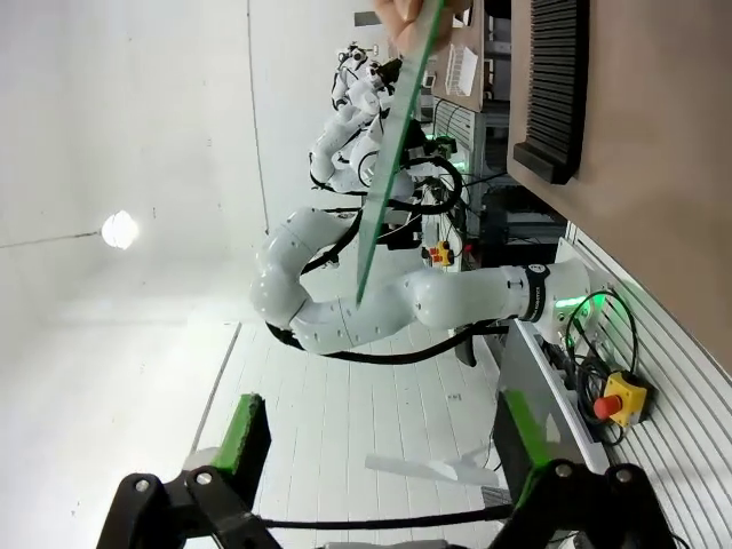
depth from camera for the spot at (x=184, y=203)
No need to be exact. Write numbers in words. Five hundred six centimetres
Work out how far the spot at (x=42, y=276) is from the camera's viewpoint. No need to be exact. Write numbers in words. Four hundred seven centimetres
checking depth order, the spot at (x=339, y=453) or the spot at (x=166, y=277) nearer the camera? The spot at (x=339, y=453)
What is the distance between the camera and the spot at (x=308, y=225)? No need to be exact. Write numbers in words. Eighty-seven centimetres
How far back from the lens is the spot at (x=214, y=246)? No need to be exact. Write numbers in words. Five hundred forty-three centimetres
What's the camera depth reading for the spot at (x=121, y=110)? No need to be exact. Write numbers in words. Four hundred twenty-seven centimetres
